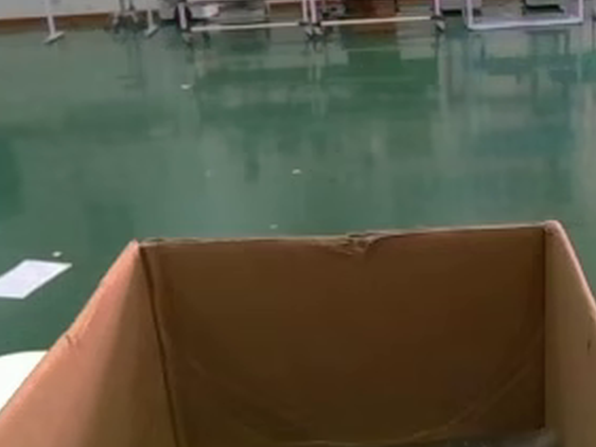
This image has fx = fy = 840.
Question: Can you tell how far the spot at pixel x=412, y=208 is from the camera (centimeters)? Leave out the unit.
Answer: 305.1

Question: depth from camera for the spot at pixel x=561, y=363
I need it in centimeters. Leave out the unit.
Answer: 43.1

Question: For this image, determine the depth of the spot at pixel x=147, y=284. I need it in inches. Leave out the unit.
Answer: 19.6

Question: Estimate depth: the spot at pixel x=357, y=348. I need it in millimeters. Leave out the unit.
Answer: 498

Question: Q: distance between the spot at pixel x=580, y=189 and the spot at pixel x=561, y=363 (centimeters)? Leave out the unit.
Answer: 282.3

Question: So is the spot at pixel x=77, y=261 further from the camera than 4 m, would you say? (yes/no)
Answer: No.

